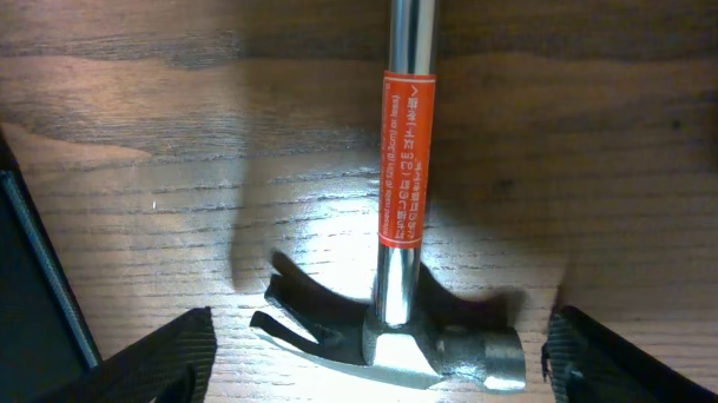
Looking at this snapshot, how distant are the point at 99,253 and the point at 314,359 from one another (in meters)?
0.069

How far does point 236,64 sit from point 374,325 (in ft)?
0.222

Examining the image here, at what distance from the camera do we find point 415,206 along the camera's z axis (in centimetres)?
7.8

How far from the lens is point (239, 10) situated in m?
0.079

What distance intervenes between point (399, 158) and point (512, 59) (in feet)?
0.100

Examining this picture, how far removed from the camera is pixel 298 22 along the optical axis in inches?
3.08

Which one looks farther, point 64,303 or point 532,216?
point 64,303

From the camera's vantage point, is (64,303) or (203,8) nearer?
(203,8)

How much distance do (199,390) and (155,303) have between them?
0.039 metres

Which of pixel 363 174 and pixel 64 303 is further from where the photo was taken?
pixel 64 303

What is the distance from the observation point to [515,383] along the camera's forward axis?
0.292 feet

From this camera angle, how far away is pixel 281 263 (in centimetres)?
10.3

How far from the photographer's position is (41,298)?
4.35 inches

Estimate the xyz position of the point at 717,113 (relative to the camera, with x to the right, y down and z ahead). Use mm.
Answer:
(71, -17, 75)

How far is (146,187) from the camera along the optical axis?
0.324ft

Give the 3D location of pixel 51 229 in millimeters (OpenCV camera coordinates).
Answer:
(-88, 8, 108)

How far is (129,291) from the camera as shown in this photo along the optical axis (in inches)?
4.49
